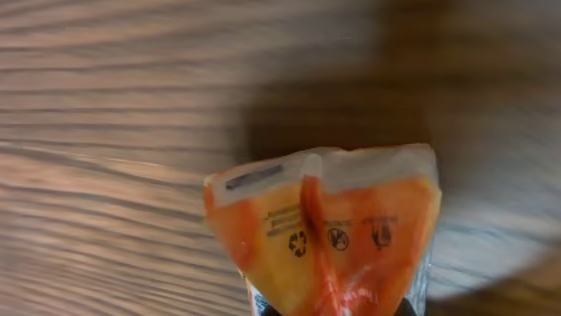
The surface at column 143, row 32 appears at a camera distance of eleven centimetres.
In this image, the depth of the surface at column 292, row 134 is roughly ten centimetres.
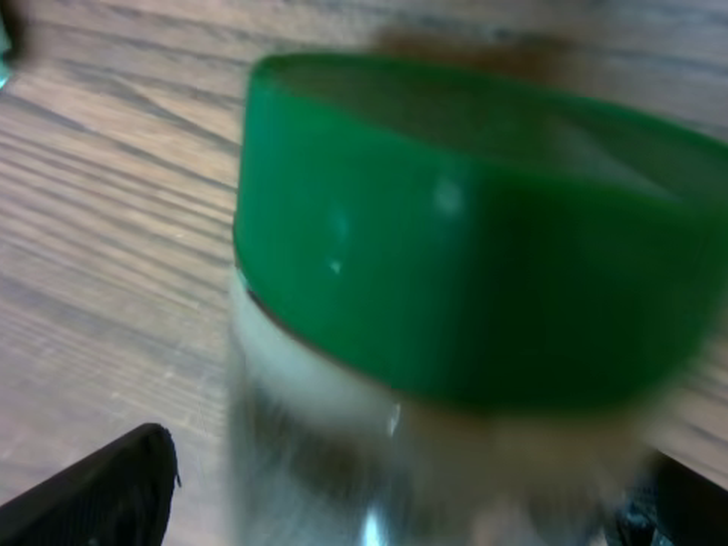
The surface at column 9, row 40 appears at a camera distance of twelve centimetres.
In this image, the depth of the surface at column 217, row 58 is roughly eleven centimetres.
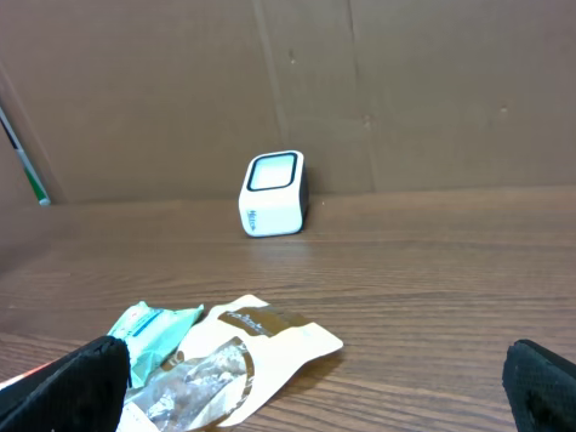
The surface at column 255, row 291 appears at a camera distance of forty-six centimetres.
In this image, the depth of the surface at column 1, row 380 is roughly forty-two centimetres.
